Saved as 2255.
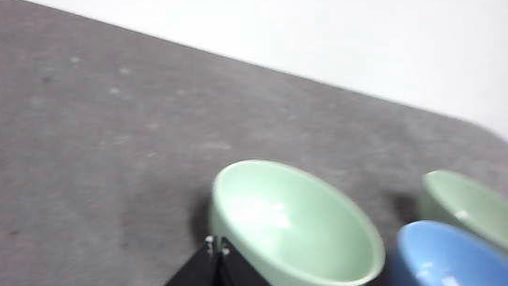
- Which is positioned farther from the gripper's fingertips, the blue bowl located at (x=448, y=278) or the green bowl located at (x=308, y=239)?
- the blue bowl
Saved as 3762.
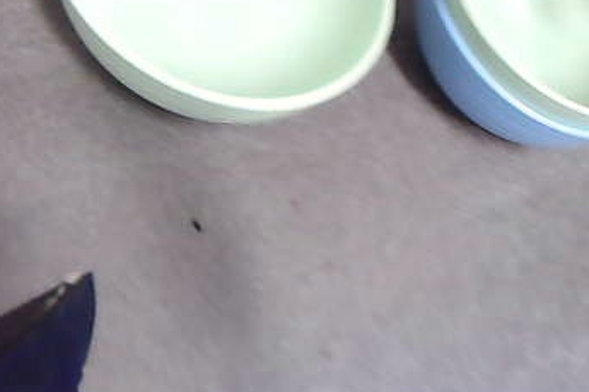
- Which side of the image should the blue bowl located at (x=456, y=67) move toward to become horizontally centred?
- left
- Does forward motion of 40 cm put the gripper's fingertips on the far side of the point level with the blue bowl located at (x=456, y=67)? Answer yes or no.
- yes
